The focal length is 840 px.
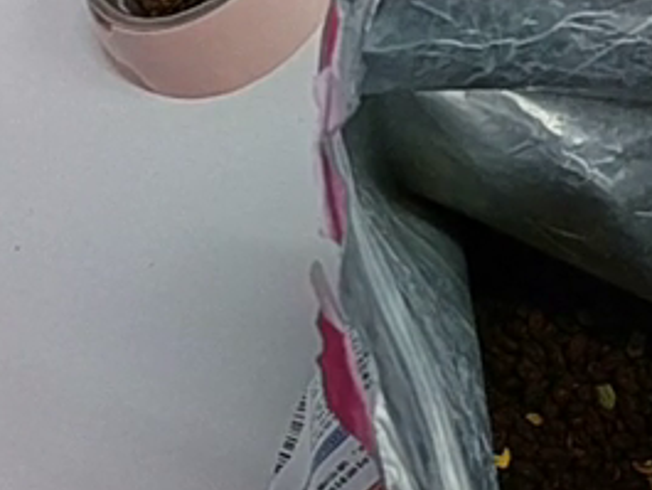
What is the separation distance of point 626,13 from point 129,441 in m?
0.358

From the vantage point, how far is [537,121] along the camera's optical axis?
0.160 meters

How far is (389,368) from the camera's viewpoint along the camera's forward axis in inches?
3.35

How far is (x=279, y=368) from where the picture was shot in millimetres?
403

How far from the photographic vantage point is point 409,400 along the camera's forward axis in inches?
3.39

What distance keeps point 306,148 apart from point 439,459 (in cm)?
35.2

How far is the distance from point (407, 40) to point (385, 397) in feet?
0.230

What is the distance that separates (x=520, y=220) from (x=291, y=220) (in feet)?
0.784

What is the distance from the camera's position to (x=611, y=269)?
199 mm

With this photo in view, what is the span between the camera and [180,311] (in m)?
0.431

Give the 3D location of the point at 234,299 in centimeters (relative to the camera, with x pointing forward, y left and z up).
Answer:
(42.2, 4.6, -2.7)

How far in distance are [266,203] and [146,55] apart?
0.350 feet

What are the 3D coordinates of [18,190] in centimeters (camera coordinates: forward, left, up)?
(49.5, 19.1, 3.1)

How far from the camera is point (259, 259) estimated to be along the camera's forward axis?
16.65 inches

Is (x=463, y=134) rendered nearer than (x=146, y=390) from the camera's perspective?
Yes

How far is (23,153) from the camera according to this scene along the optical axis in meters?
0.501

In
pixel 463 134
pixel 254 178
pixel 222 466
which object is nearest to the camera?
pixel 463 134

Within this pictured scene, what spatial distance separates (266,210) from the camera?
429mm

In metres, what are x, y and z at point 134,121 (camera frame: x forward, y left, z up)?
(0.476, 0.112, 0.070)

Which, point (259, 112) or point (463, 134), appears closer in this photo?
point (463, 134)

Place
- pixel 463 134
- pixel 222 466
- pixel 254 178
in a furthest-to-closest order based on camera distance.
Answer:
1. pixel 254 178
2. pixel 222 466
3. pixel 463 134

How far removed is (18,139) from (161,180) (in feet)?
0.394
